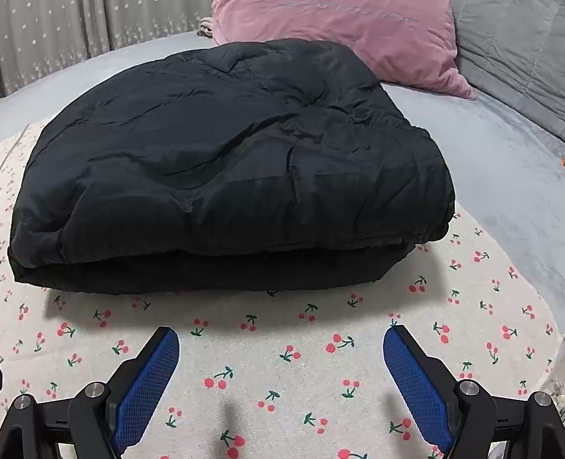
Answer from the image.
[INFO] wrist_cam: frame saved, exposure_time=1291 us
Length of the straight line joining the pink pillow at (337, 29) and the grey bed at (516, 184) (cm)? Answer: 41.0 centimeters
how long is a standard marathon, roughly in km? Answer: A marathon is about 42.2 km long.
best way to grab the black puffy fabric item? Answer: pinch a fold at the edge
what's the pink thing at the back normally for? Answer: resting your head on
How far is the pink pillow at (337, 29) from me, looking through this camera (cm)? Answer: 44.8 centimeters
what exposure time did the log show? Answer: The exposure time was 1291 us.
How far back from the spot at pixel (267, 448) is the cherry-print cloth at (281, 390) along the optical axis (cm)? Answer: 2.4 centimeters
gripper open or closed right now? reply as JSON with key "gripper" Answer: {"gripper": "open"}
